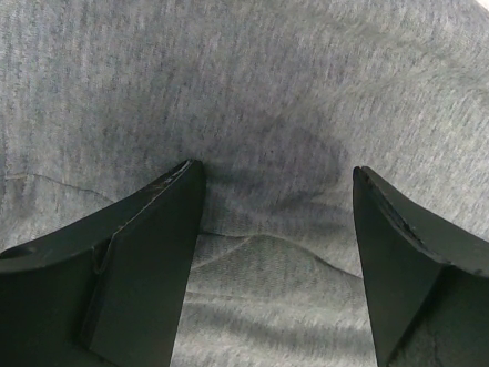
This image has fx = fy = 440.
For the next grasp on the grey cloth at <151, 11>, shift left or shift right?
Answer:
Left, no doubt.
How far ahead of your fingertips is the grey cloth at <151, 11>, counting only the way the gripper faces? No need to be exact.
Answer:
Around 3 centimetres to go.
